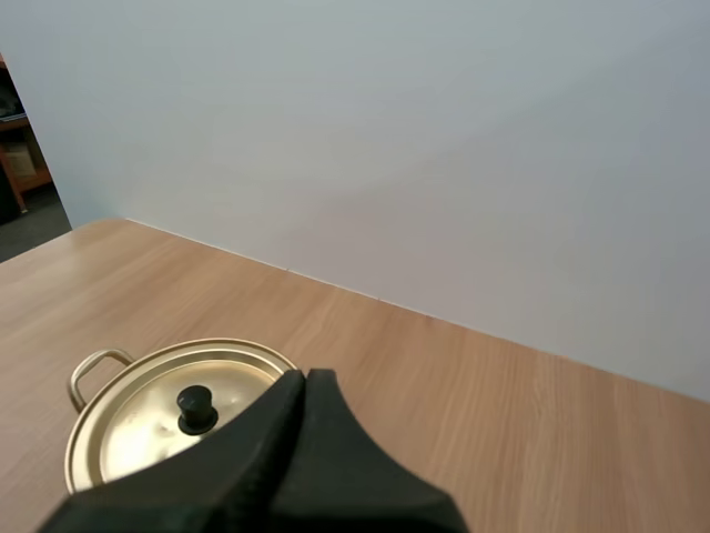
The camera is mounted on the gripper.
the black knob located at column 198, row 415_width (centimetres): 2.1
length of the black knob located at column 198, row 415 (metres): 0.033
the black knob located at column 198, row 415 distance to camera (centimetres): 29.5
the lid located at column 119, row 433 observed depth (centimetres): 30.2
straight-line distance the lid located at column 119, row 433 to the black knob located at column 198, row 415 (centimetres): 6.2
